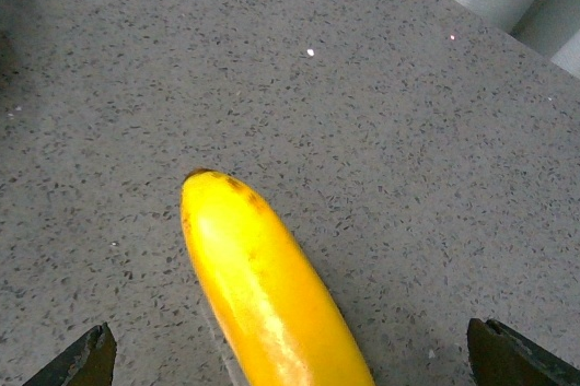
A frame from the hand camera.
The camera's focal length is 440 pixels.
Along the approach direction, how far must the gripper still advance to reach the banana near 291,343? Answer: 16 mm along the approach axis.
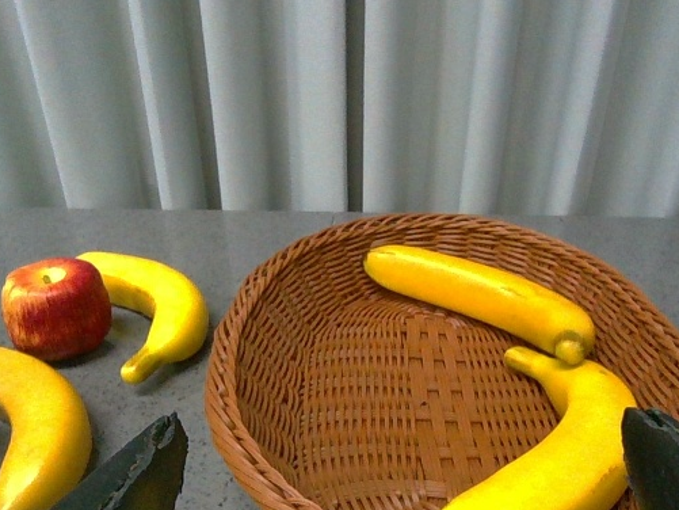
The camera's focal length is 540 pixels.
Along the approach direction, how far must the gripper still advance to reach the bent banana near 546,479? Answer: 86 mm along the approach axis.
